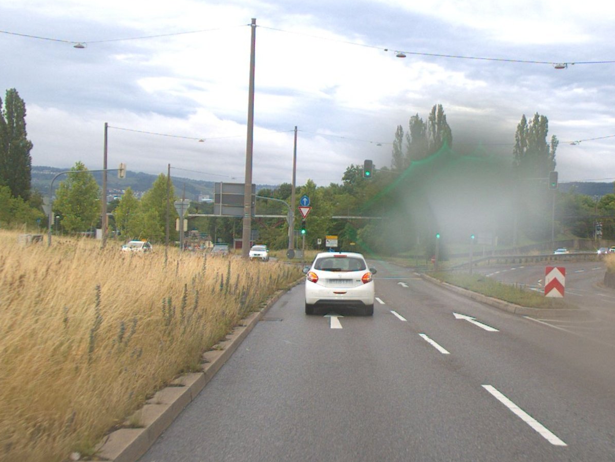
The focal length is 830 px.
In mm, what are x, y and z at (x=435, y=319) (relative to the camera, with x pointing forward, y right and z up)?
(18349, 2852, -1890)

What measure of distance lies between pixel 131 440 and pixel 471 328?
1131 cm

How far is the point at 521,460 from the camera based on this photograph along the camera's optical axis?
19.6ft

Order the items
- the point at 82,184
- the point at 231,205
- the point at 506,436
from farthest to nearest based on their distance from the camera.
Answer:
the point at 82,184 > the point at 231,205 > the point at 506,436

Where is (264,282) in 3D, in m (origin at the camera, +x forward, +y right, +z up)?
(25.84, -1.31, -1.52)

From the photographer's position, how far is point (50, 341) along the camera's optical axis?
7.54 meters

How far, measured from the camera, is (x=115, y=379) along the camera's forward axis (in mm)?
7299

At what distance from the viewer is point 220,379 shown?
9.87 metres

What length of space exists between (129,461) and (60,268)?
16.4ft

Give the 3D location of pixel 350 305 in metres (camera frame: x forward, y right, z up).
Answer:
(19.69, 1.01, -1.70)

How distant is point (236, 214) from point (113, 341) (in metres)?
33.4

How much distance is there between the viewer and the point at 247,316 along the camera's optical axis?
51.1 ft

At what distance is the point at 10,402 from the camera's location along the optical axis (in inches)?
206

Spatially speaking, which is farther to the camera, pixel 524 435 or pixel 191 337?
pixel 191 337

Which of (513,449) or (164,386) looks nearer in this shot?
(513,449)

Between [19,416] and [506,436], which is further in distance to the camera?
[506,436]

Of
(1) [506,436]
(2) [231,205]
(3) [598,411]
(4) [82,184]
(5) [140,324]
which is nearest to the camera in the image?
(1) [506,436]

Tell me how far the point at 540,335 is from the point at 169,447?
10385 mm

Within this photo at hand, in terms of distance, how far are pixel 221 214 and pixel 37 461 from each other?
36.7m

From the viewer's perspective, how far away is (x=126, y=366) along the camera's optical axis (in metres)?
7.57

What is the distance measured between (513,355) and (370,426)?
573 cm

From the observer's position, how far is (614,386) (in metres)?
9.40

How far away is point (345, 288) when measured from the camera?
747 inches
